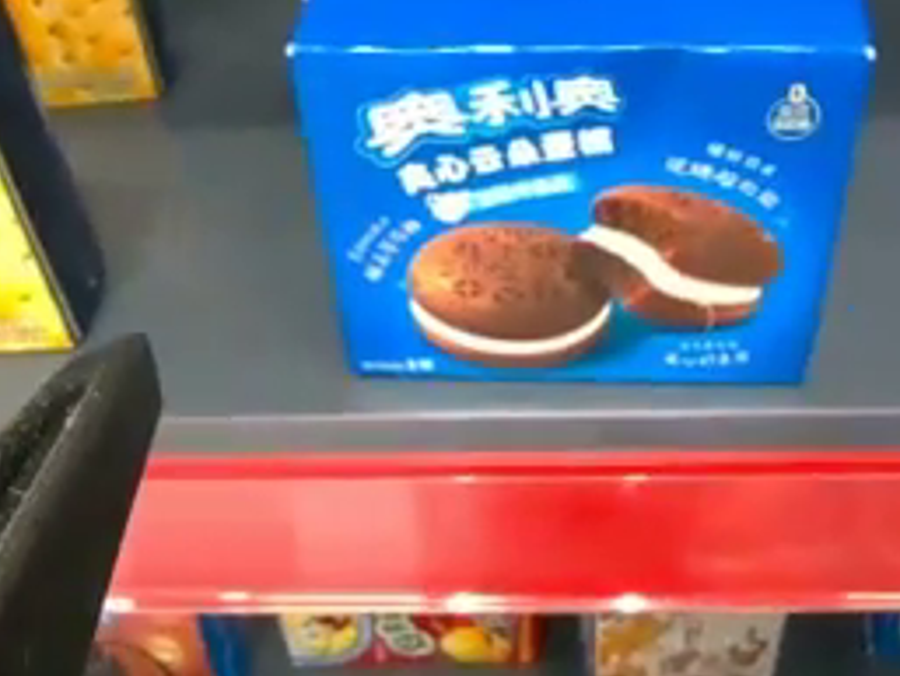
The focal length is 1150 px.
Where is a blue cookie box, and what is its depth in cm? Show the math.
Pixel: (576, 40)
Edges: (302, 119), (863, 119)
Apparent size = 863 - 302 = 561 px
Real size ≈ 11.4 cm
Distance from the camera = focal length * real size / apparent size = 1150 * 11.4 / 561 = 23.4 cm
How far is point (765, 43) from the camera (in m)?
0.22
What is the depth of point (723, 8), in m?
0.23
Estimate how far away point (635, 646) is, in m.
0.63
